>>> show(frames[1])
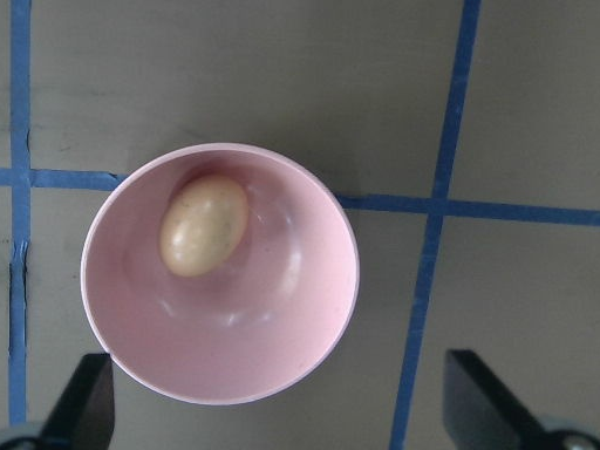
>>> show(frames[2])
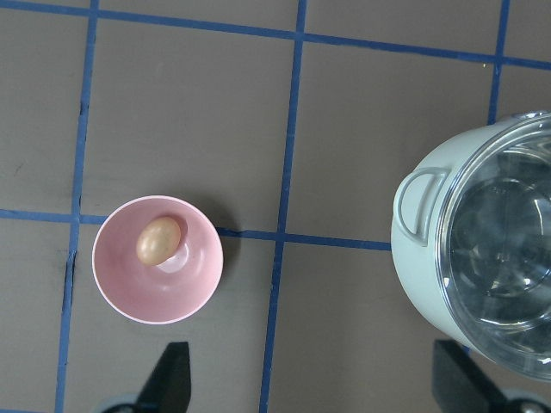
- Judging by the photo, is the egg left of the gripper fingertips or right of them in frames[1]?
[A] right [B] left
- B
